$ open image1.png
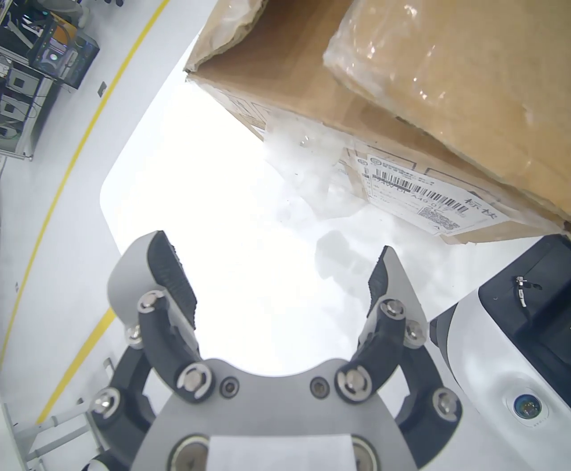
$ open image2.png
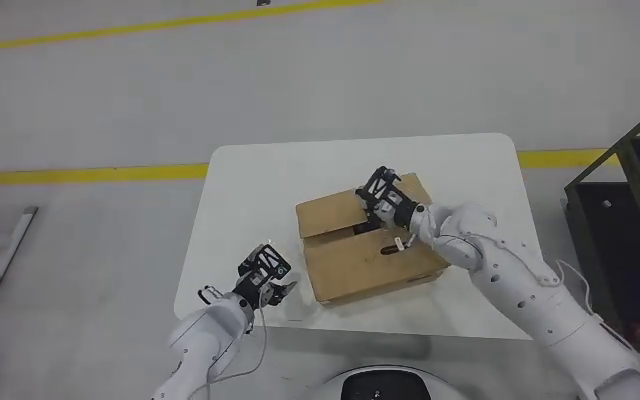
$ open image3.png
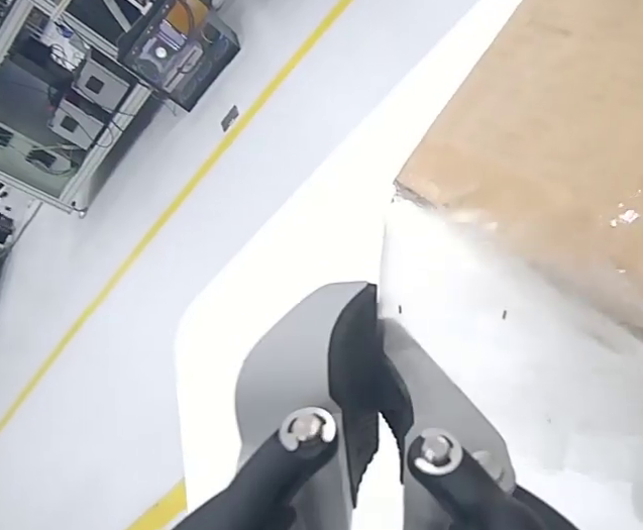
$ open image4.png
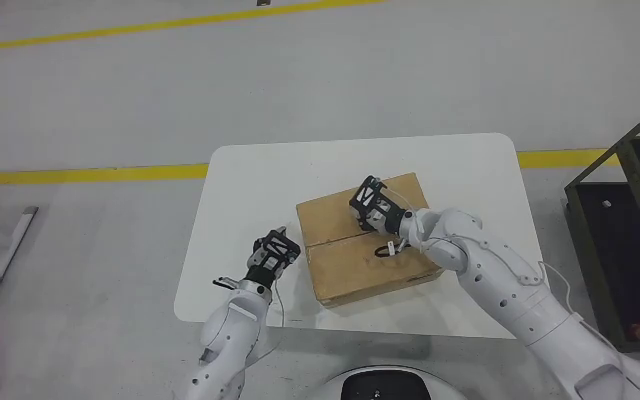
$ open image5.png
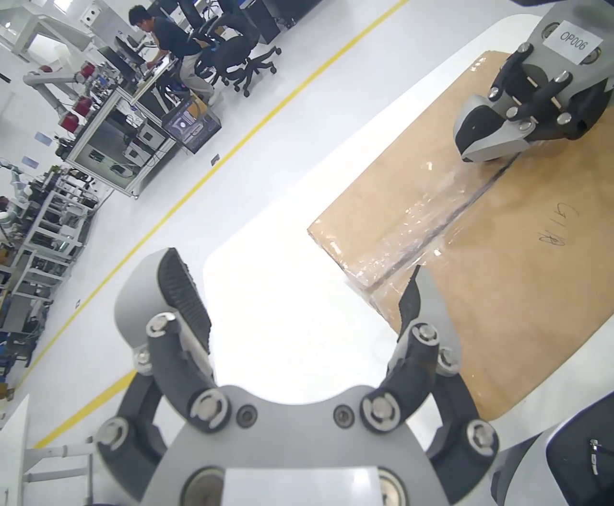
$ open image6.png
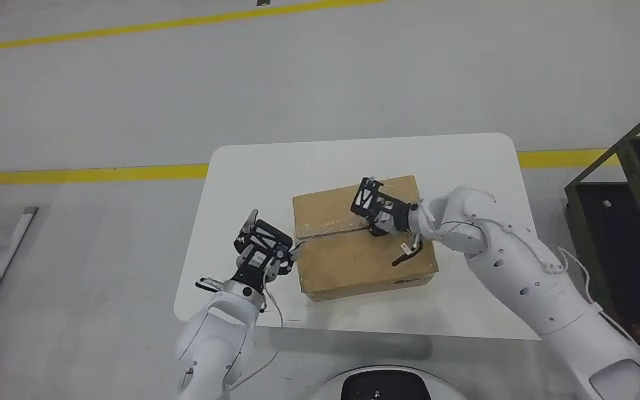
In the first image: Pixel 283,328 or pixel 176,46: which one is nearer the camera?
pixel 283,328
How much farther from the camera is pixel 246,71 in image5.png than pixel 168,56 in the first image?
3.4 ft
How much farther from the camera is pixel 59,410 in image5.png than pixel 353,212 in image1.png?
6.2 ft
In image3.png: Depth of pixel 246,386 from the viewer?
approximately 0.3 ft
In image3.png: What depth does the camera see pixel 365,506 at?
approximately 1.1 ft
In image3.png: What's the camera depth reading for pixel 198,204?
approximately 7.4 ft
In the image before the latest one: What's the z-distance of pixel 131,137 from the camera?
approximately 9.0 ft
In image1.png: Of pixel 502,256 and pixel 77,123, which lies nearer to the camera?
pixel 502,256
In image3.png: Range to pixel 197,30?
approximately 8.7 ft
